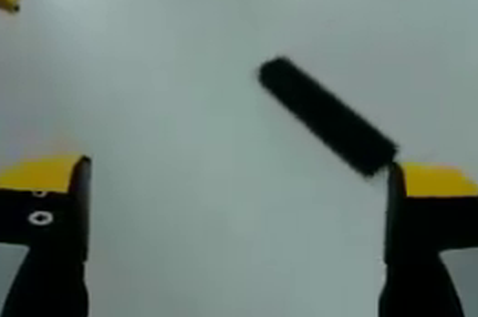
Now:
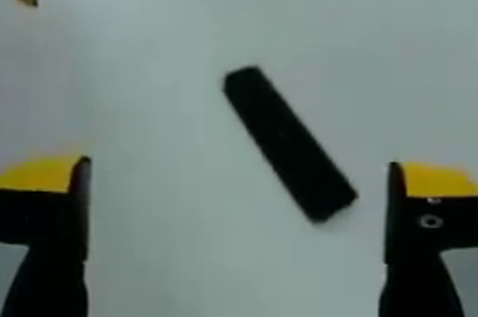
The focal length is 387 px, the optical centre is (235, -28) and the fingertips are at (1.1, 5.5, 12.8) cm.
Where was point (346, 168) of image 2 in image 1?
[381, 131]
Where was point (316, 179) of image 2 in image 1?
[360, 141]
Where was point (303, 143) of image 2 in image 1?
[341, 113]
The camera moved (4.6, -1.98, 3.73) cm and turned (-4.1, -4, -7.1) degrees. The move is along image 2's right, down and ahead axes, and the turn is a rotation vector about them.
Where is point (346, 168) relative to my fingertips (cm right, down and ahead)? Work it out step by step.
Match in image 1: (381, 131)
Lens distortion: too large to triangulate
Depth by eye: about 26.7 cm
Right of the camera: about 8.7 cm
Down from the camera: about 15.5 cm
From the fingertips = (right, down, depth) - fingertips = (8.7, 15.5, 26.7) - (1.1, 5.5, 12.8) = (7.6, 10.0, 13.9) cm
Between the fingers? no
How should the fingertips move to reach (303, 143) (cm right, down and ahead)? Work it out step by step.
Match in image 1: (341, 113)
Lens distortion: significant, but it mostly cancels in the depth
With the camera's turn undone = (341, 113) rotated by (4.1, 4, 7.1) degrees = (351, 98)
Disparity in x = 351 - 303 = 48 px
Pixels from centre = 351 - 235 = 116 px
Depth = (focal length * move right - pixels from centre * move ahead) / disparity = (387 * 4.6 - 116 * 3.73) / 48 = (1780.2 - 432.68) / 48 = 1347.52 / 48 = 28.1 cm
Right of the camera: about 5.4 cm
Down from the camera: about 13.5 cm
From the fingertips = (right, down, depth) - fingertips = (5.4, 13.5, 28.1) - (1.1, 5.5, 12.8) = (4.3, 8.0, 15.3) cm
Between the fingers? no
